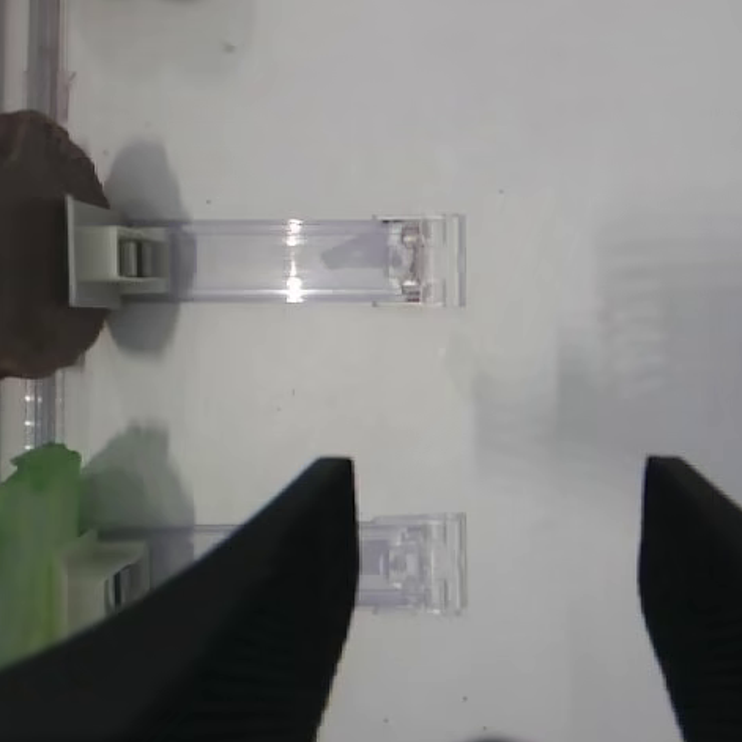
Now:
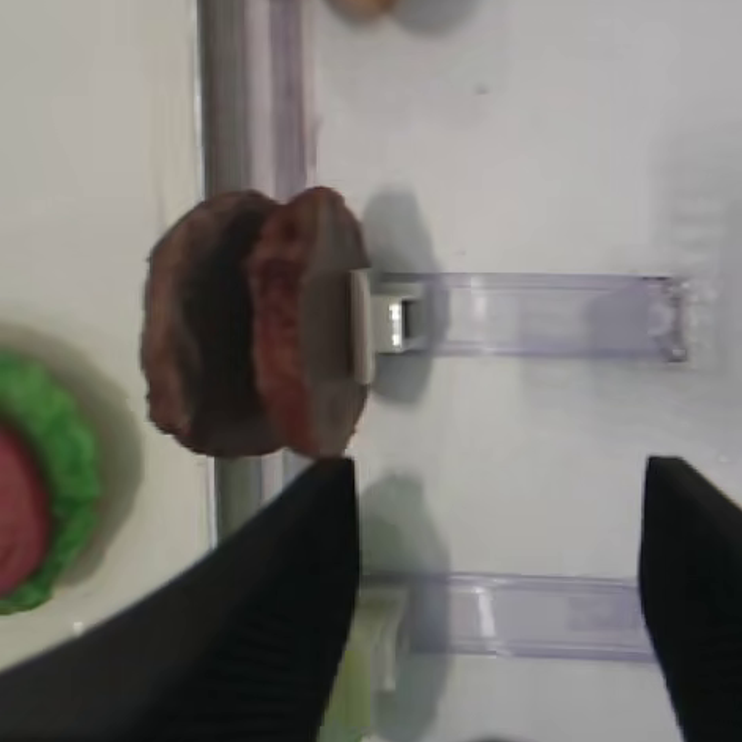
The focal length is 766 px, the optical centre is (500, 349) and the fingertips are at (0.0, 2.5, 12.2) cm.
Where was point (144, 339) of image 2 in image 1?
out of view
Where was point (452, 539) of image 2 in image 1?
[198, 489]
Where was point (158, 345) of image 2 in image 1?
out of view
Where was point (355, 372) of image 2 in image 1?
[68, 299]
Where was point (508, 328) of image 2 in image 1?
[252, 273]
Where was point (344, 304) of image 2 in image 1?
[60, 232]
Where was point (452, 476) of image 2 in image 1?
[198, 425]
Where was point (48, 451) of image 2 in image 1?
out of view
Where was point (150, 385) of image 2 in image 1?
out of view
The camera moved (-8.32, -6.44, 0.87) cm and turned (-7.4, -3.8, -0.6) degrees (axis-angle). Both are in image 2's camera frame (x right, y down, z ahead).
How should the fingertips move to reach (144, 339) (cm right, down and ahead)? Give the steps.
Same point in image 1: out of view, so can't triangulate
Depth: about 22.7 cm
Right of the camera = (x - centre x) * depth / focal length = (144 - 500) * 22.7 / 766 = -10.5 cm
Down from the camera = (y - centre y) * depth / focal length = (339 - 349) * 22.7 / 766 = -0.3 cm
From the fingertips = (right, down, depth) - fingertips = (-10.5, -0.3, 22.7) - (0.0, 2.5, 12.2) = (-10.5, -2.8, 10.5) cm
Would closing now pinch that exact spot? no
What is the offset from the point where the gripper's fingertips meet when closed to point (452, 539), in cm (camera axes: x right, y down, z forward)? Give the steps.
Same point in image 1: (198, 489)
Lens distortion: small
Without the rotation = (198, 489) rotated by (7.4, 3.8, 0.6) degrees = (258, 384)
Parallax in x = 258 - 452 = -194 px
Pixels from centre = 258 - 500 = -242 px
Depth = (focal length * move right - pixels from centre * move ahead) / parallax = (766 * (-8.32) - (-242) * 0.87) / (-194) = (-6373.12 - (-210.54)) / (-194) = -6162.58 / (-194) = 31.8 cm
Right of the camera = (x - centre x) * depth / focal length = (452 - 500) * 31.8 / 766 = -2.0 cm
Down from the camera = (y - centre y) * depth / focal length = (539 - 349) * 31.8 / 766 = 7.9 cm
From the fingertips = (right, down, depth) - fingertips = (-2.0, 7.9, 31.8) - (0.0, 2.5, 12.2) = (-2.0, 5.4, 19.6) cm
Would closing now pinch that exact spot? no
